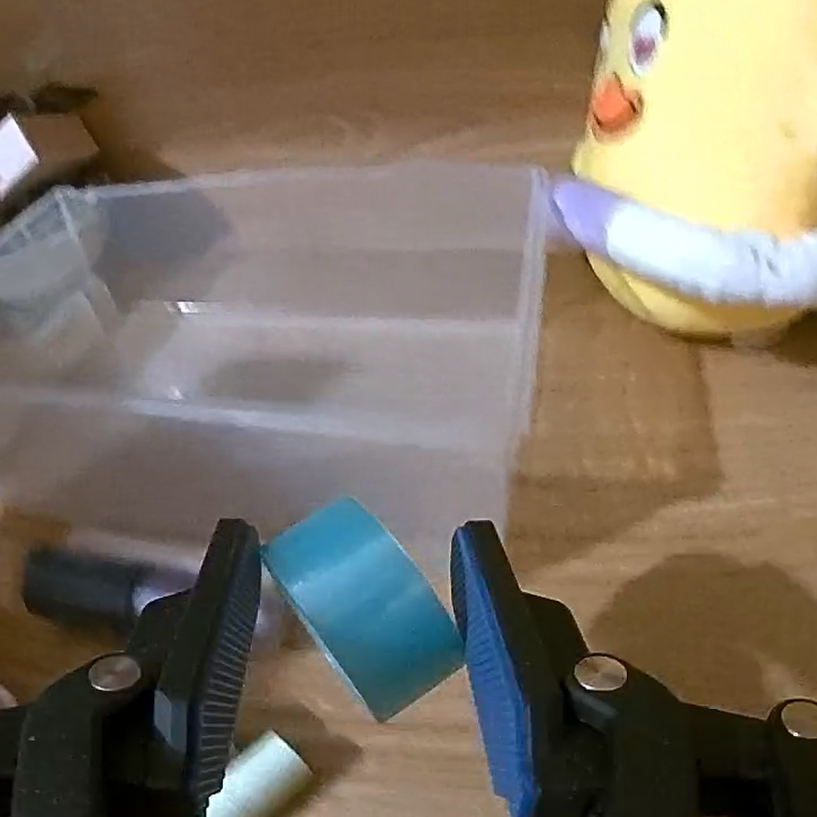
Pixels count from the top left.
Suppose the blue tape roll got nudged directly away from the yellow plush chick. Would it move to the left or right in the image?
Left
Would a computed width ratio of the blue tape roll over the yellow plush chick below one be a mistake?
No
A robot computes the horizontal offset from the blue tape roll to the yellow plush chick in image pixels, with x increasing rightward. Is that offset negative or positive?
Positive
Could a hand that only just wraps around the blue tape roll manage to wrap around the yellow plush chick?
No
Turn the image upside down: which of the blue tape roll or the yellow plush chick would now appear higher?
The blue tape roll
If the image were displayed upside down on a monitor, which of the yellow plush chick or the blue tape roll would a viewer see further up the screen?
The blue tape roll
